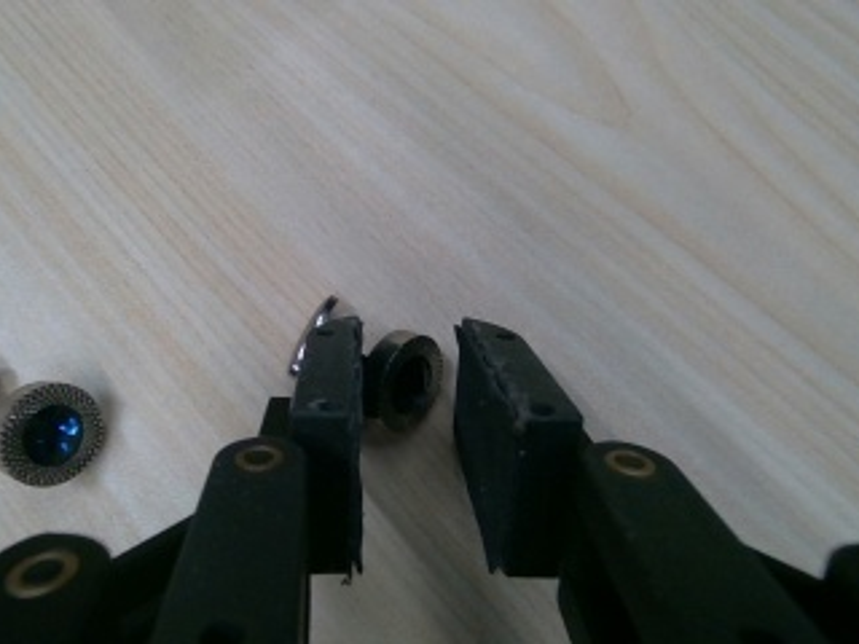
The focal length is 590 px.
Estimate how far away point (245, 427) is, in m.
0.113
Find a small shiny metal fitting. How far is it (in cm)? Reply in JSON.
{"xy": [44, 425], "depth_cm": 10.3}
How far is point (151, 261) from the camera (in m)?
0.121
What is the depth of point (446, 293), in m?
0.119
